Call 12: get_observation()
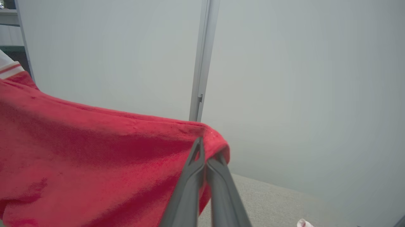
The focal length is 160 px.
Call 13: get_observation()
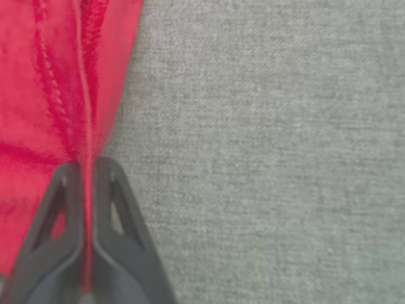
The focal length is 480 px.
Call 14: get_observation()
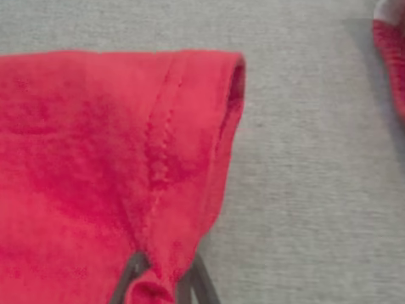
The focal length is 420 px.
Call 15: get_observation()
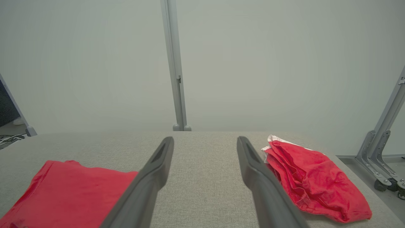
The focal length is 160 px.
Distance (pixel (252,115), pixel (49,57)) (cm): 106.7
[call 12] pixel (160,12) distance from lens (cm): 59.1
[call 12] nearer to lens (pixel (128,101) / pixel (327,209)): pixel (327,209)
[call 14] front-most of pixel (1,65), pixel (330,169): pixel (1,65)
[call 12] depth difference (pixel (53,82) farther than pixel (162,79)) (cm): 16.9
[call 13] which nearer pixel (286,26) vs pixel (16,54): pixel (16,54)
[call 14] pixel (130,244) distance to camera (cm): 10.9
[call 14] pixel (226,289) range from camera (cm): 11.5
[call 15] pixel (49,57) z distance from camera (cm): 75.9
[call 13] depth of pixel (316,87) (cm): 13.9
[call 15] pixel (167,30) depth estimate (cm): 66.6
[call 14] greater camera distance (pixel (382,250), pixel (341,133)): pixel (341,133)
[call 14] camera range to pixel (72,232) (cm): 11.1
